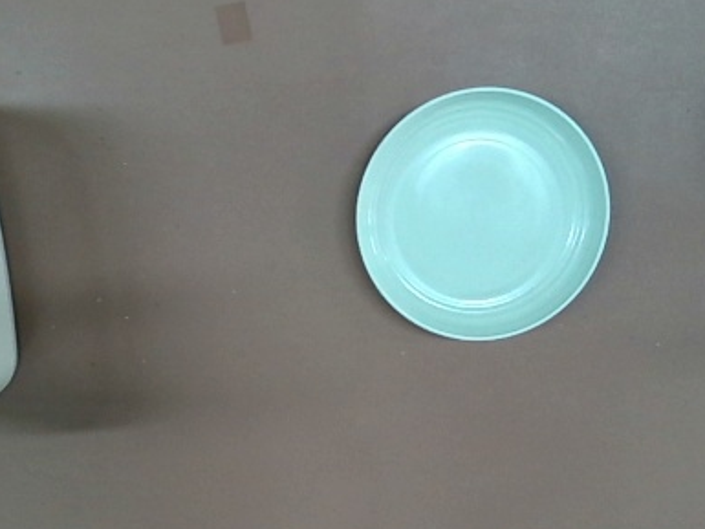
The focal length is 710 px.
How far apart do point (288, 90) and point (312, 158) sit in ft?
0.184

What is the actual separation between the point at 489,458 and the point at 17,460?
1.380 feet

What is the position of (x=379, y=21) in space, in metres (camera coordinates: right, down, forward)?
(0.021, -0.188, 0.559)

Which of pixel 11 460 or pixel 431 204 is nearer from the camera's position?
pixel 431 204

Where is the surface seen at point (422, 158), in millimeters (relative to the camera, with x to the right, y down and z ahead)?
(54, -83, 568)

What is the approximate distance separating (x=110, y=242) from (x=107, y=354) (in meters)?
0.097

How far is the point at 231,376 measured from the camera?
60.5cm

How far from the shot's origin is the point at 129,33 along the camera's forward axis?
55.6 cm

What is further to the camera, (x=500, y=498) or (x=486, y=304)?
(x=500, y=498)

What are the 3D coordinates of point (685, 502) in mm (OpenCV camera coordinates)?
(297, 213, 632)

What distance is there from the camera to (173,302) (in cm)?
59.2

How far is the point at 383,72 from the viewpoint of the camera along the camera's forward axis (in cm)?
56.6

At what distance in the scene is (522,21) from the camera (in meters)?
0.562

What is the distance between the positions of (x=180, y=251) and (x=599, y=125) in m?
0.354

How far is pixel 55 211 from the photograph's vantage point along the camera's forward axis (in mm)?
577

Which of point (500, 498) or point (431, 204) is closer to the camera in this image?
point (431, 204)

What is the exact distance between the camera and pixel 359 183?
579mm

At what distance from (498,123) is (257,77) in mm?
193

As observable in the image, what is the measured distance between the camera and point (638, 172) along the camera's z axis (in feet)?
1.913

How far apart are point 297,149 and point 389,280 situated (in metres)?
0.129

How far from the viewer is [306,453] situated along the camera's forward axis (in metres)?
0.618
